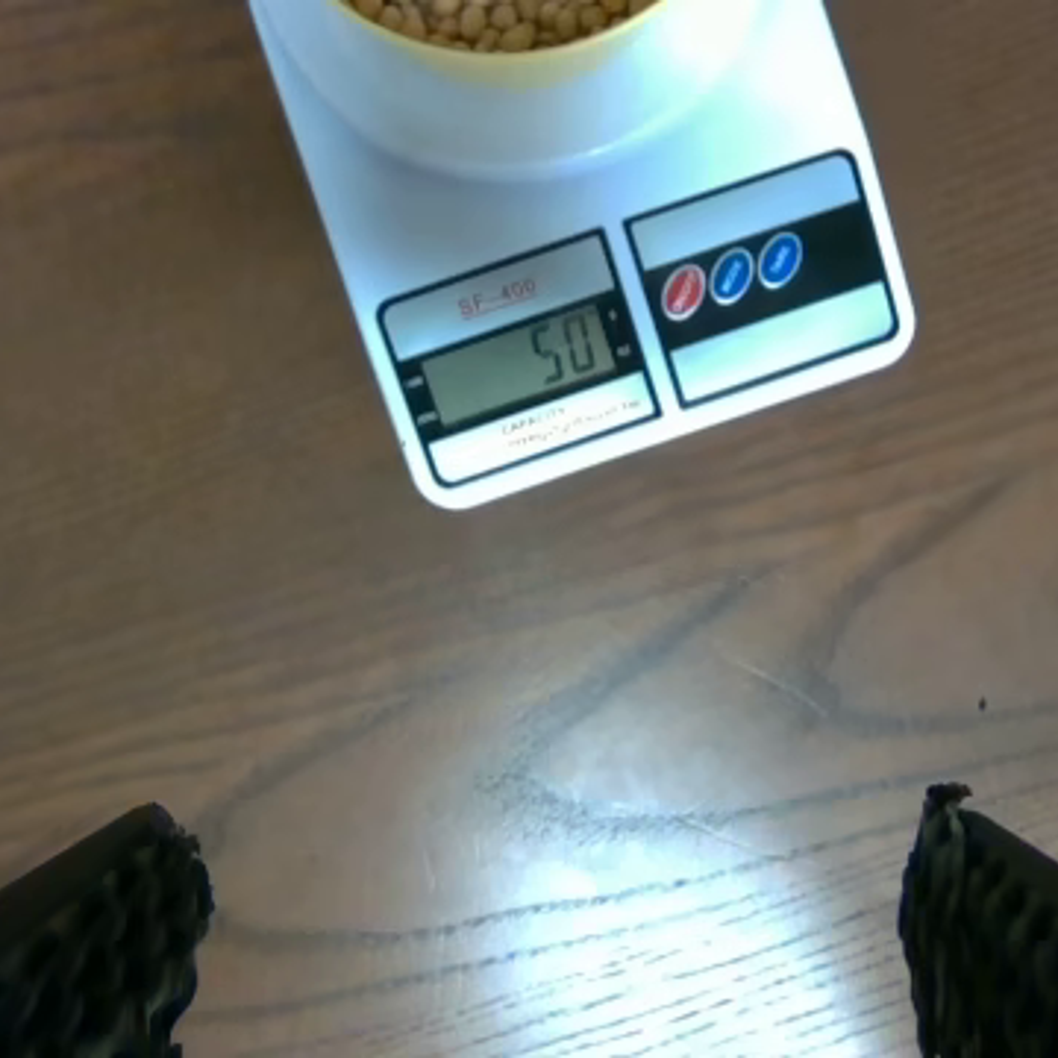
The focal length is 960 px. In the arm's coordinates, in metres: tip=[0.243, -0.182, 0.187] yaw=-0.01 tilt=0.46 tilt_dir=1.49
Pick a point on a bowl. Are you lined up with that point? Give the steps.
Bowl: pixel (489, 60)
Spot straight below the gripper: (531, 642)
Offset right in the picture ≈ -0.011 m
Offset up in the picture ≈ 0.135 m
Picture right, in the arm's axes = (cos(yaw), sin(yaw)) = (cos(-0.01), sin(-0.01)) = (1.000, -0.010)
Picture up, in the arm's axes = (-sin(yaw), cos(yaw)) = (0.010, 1.000)
Move = offset right × picture right + offset up × picture up = -0.011 × (1.000, -0.010) + 0.135 × (0.010, 1.000) = (-0.010, 0.135) m
Goal = tip + move = (0.243, -0.182) + (-0.010, 0.135) = (0.233, -0.047) m
Length of the move = √((-0.010)² + 0.135²) = 0.135 m
Lined up (within 0.02 m)? 0.135 ≥ 0.02, so no
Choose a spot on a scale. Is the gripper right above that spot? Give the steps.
Scale: pixel (609, 324)
Spot straight below the gripper: (531, 642)
Offset right in the picture ≈ 0.021 m
Offset up in the picture ≈ 0.092 m
Picture right, in the arm's axes = (cos(yaw), sin(yaw)) = (cos(-0.01), sin(-0.01)) = (1.000, -0.010)
Picture up, in the arm's axes = (-sin(yaw), cos(yaw)) = (0.010, 1.000)
Move = offset right × picture right + offset up × picture up = 0.021 × (1.000, -0.010) + 0.092 × (0.010, 1.000) = (0.022, 0.092) m
Goal = tip + move = (0.243, -0.182) + (0.022, 0.092) = (0.265, -0.090) m
Length of the move = √(0.022² + 0.092²) = 0.095 m
Lined up (within 0.02 m)? 0.095 ≥ 0.02, so no
